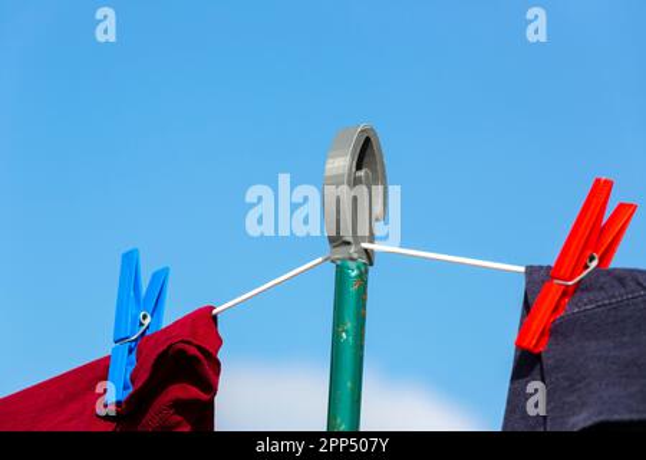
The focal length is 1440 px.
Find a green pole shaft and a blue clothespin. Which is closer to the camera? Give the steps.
Green pole shaft: pixel (348, 345), depth: about 57.8 cm
Blue clothespin: pixel (134, 321), depth: about 65.3 cm
Compare the depths: 57.8 < 65.3
Closer: green pole shaft
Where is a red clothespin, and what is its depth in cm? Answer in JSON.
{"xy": [577, 262], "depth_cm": 54.4}
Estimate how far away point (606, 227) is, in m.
0.55
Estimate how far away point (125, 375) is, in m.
0.64
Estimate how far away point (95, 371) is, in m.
0.66
